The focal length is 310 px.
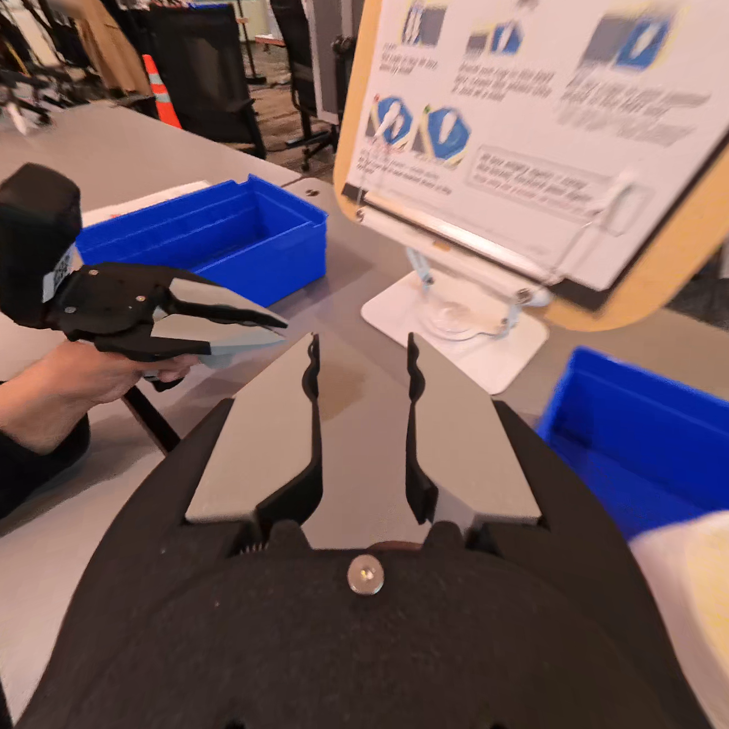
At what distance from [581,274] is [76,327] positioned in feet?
1.198

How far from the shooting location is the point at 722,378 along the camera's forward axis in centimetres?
37.3

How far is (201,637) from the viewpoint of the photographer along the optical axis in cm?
4.3

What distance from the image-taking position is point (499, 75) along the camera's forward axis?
23.1cm

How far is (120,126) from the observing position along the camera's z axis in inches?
41.26

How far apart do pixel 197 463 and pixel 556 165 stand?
0.949 feet

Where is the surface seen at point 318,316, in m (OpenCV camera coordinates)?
(-0.068, -0.071, 0.452)

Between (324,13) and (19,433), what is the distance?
0.926 meters

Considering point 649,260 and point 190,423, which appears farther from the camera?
point 190,423

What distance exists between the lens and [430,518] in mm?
75

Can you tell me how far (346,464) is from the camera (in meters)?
0.313

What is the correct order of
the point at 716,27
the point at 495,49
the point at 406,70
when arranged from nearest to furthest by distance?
the point at 716,27, the point at 495,49, the point at 406,70

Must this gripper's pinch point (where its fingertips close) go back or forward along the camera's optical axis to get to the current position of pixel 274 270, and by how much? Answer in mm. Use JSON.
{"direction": "forward", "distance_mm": 276}

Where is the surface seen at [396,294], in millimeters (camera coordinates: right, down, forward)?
(51, -110, 478)

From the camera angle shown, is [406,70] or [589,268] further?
[406,70]

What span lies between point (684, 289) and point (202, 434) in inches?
95.45

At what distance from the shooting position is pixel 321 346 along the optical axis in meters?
0.415

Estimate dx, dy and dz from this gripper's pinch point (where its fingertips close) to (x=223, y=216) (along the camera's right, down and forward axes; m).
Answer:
(-0.243, -0.241, 0.376)

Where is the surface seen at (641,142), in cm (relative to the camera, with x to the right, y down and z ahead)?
(17.5, -14.0, 19.3)

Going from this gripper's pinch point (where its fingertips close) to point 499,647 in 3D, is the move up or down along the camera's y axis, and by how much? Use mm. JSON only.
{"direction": "down", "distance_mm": 54}

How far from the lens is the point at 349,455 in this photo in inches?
12.57

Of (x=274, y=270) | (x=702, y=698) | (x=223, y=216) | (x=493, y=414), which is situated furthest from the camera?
(x=223, y=216)

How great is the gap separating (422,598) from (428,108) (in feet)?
1.148

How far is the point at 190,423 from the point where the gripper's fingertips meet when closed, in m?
0.285

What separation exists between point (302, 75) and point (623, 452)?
3220 millimetres

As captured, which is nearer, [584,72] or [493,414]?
[493,414]

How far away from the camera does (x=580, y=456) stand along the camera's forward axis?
31.4 cm
